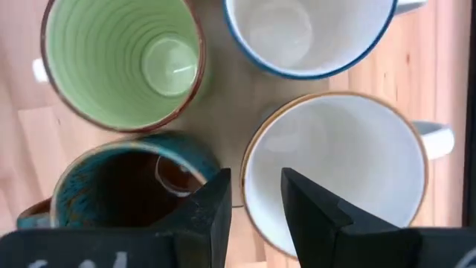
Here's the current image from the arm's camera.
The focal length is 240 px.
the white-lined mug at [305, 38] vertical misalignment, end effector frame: 6 cm up
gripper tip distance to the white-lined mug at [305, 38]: 18 cm
